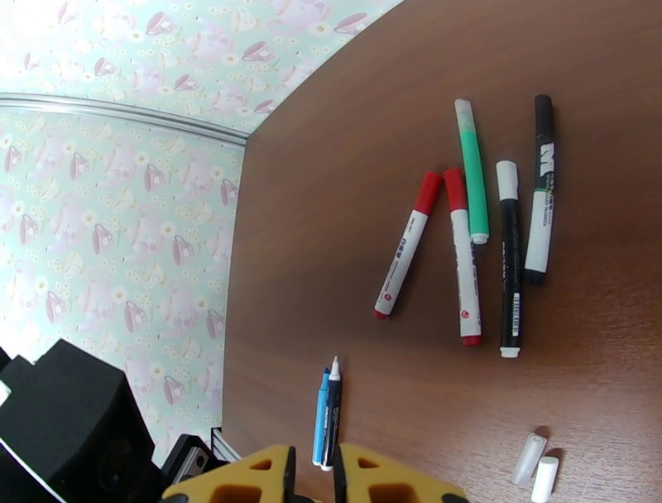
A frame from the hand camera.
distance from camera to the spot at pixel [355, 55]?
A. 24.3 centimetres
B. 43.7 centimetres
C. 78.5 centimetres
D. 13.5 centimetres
B. 43.7 centimetres
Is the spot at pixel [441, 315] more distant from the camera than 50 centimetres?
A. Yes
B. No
B. No
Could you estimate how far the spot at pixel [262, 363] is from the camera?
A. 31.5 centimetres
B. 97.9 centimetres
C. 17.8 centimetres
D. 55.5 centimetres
D. 55.5 centimetres
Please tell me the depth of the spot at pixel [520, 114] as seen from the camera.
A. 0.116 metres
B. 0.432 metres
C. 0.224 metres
C. 0.224 metres
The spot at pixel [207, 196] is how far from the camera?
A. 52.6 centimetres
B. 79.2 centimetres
B. 79.2 centimetres
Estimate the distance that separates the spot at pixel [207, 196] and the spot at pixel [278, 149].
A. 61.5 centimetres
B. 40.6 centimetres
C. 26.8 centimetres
C. 26.8 centimetres
